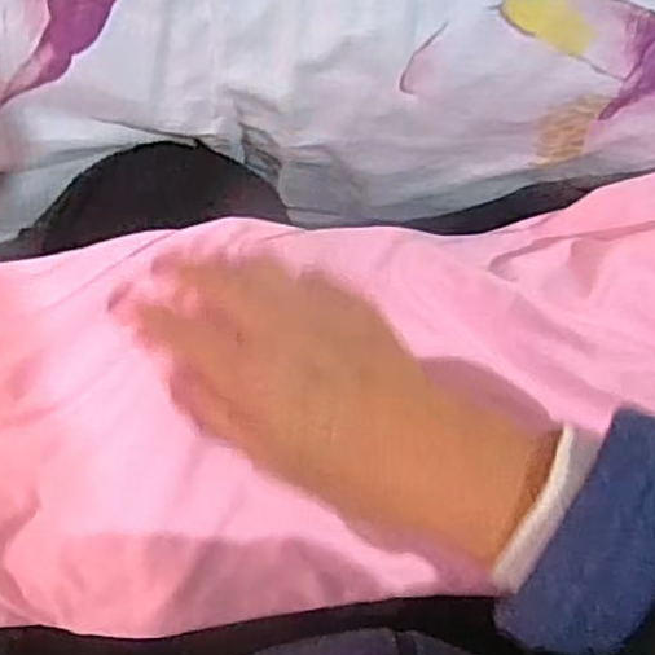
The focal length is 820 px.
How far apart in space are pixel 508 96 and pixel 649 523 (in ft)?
0.76

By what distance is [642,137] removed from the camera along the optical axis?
0.45 meters

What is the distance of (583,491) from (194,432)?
18.6cm

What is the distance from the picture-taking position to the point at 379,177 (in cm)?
49.1

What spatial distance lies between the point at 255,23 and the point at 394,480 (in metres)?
0.21

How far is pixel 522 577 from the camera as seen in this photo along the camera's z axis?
283mm

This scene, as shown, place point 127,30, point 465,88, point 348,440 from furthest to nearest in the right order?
point 465,88 > point 127,30 > point 348,440

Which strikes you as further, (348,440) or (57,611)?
(57,611)

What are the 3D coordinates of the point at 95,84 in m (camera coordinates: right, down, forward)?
(-0.108, -0.111, 0.387)

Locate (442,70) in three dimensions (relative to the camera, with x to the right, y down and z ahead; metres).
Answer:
(0.053, -0.119, 0.402)

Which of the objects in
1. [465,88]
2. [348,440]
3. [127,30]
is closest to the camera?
[348,440]

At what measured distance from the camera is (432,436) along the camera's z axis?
0.981 feet

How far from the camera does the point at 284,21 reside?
1.239 ft

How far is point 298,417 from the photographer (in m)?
0.30

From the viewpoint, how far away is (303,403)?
30.1 centimetres

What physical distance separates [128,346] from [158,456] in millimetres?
55

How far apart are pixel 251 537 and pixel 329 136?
0.21 meters

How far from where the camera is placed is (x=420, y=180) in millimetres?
499

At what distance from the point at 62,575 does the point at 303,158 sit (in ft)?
0.84

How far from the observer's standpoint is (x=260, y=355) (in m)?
0.31

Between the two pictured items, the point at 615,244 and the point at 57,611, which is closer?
the point at 57,611

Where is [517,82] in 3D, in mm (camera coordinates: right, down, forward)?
(90, -116, 412)
